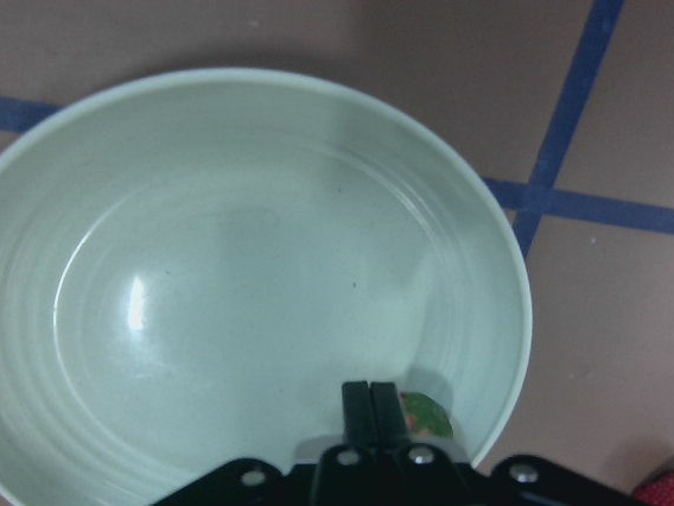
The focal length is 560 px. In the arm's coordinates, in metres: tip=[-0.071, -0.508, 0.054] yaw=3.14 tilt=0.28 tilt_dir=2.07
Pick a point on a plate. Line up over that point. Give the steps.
Plate: pixel (209, 246)
Going straight down, the gripper lands at: (344, 324)
Gap right in the image ≈ -0.045 m
Gap up in the image ≈ 0.036 m
Image right, in the arm's axes = (cos(yaw), sin(yaw)) = (cos(3.14), sin(3.14)) = (-1.000, 0.002)
Image up, in the arm's axes = (-sin(yaw), cos(yaw)) = (-0.002, -1.000)
Move = gap right · image right + gap up · image up = -0.045 · (-1.000, 0.002) + 0.036 · (-0.002, -1.000) = (0.045, -0.036) m
New position = tip + move = (-0.071, -0.508) + (0.045, -0.036) = (-0.026, -0.544) m
Distance to move = √(0.045² + (-0.036)²) = 0.058 m
Lined up before moving (within 0.02 m)? 0.058 ≥ 0.02, so no
